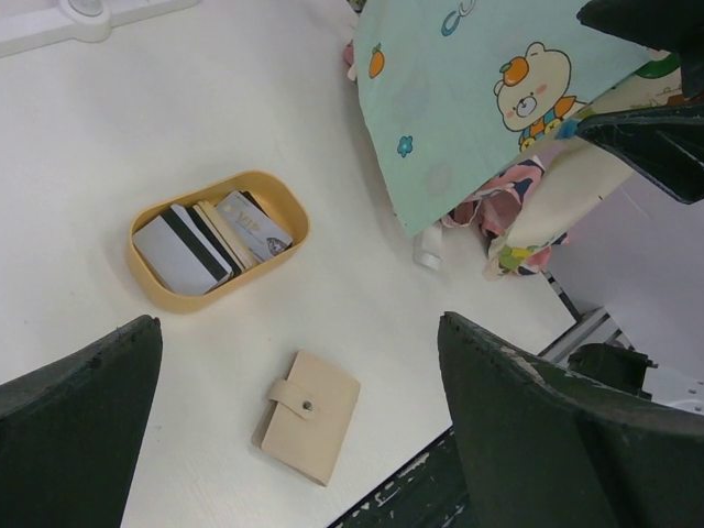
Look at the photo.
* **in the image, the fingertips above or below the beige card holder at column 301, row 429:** above
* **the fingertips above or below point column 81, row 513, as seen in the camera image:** above
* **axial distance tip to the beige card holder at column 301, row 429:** 0.075m
